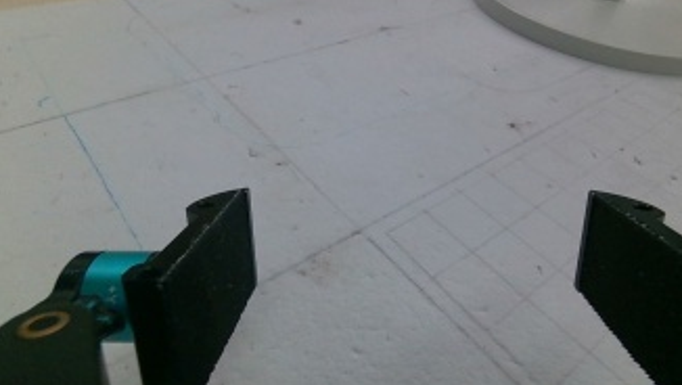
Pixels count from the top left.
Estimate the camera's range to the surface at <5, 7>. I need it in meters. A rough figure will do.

0.28m

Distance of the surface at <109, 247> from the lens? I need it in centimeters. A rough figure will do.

15cm

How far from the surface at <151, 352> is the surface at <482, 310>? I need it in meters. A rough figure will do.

0.10m

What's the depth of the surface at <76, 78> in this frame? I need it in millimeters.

225mm

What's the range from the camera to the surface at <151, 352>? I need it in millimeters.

69mm

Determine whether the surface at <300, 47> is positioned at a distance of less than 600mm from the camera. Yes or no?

yes

